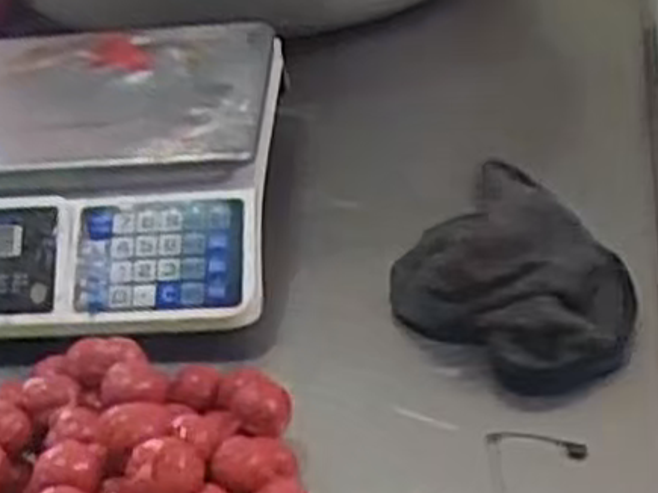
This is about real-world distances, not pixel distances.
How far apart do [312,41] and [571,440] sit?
0.671 metres

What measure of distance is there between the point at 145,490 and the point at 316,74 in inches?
30.68

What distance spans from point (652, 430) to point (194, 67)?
442mm

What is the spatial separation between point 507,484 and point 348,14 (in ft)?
2.534

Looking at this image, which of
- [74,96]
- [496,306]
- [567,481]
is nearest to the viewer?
[567,481]

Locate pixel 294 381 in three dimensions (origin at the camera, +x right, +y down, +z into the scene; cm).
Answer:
(-2.2, 8.6, 72.5)

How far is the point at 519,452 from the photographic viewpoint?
68.0 centimetres

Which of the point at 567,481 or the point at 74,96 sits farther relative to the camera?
the point at 74,96

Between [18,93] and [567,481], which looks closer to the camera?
[567,481]

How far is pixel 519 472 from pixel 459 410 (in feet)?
0.197

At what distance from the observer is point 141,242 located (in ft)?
2.512

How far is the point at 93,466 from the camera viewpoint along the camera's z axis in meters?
0.576

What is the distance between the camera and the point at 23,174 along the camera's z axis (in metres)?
0.791

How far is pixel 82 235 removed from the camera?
2.536 feet

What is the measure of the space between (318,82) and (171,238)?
0.561 m

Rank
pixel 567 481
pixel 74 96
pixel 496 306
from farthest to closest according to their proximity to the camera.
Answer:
pixel 74 96 > pixel 496 306 > pixel 567 481

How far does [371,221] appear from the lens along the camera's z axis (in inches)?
34.62

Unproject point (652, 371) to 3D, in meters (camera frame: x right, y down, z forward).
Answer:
(0.201, 0.078, 0.720)

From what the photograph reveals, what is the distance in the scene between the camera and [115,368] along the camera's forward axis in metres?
0.666

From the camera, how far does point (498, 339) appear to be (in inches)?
28.91

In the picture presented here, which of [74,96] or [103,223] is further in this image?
[74,96]

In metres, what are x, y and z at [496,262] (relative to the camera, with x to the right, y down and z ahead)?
(0.108, 0.011, 0.747)

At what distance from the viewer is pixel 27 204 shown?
777 mm
